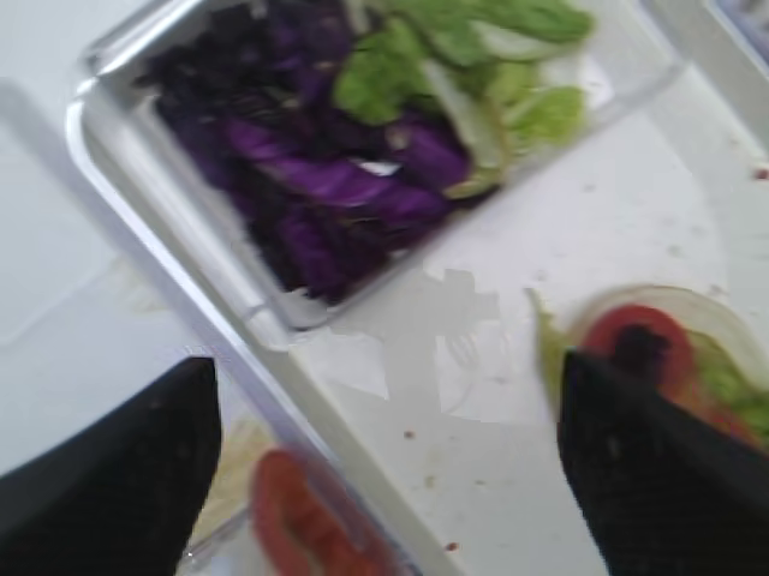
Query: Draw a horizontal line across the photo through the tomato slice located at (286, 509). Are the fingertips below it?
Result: No.
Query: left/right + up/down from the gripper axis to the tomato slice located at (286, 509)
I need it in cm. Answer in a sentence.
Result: To center the tomato slice located at (286, 509) on the tool axis, the gripper moves 4.1 centimeters left and 11.4 centimeters down.
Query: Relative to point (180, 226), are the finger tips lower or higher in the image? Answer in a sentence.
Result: In the image, the finger tips appear lower than point (180, 226).
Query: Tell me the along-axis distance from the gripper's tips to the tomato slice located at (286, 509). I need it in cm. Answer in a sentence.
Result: Counting only the direction the gripper points, the tomato slice located at (286, 509) is ahead of the jaw tips by 8.7 centimeters.
